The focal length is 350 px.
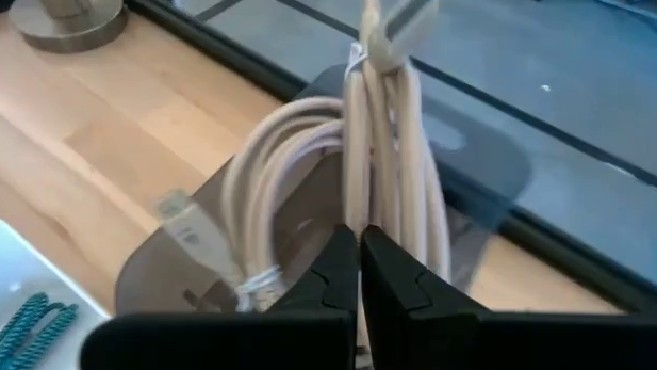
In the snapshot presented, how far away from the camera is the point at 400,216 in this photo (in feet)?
0.35

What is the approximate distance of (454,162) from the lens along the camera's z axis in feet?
0.79

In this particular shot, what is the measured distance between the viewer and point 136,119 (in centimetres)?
29.3

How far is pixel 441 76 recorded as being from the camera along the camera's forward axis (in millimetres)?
1695

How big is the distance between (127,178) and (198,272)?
14.6 cm

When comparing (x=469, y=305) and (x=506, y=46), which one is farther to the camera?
(x=506, y=46)

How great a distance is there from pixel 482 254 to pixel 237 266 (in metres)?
0.18

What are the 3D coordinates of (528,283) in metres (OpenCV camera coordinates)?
(0.142, 0.070, 0.245)

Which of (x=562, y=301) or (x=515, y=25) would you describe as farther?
(x=515, y=25)

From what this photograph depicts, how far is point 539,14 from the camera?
6.788 feet

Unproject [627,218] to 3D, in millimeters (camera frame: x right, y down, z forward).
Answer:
(1168, 129, 1343)

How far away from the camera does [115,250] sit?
9.15 inches

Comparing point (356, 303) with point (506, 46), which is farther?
point (506, 46)

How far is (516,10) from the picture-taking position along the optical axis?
2078 mm

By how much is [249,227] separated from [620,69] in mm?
2412

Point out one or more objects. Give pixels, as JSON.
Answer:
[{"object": "beige coiled cable", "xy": [383, 194]}]

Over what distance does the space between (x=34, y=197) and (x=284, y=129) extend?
0.658 ft

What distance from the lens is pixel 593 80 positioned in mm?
1776
